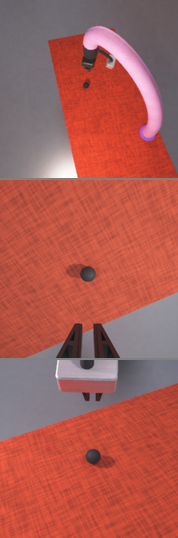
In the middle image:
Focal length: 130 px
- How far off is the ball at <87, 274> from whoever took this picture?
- 30.2 centimetres
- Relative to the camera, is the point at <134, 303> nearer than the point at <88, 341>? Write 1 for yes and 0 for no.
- 1
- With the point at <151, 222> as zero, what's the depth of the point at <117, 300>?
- 6.6 centimetres
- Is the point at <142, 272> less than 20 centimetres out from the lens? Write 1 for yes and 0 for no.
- 0
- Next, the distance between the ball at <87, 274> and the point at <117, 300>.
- 13.3 centimetres
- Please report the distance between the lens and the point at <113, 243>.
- 31.6 centimetres
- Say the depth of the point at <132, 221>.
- 30.1 centimetres
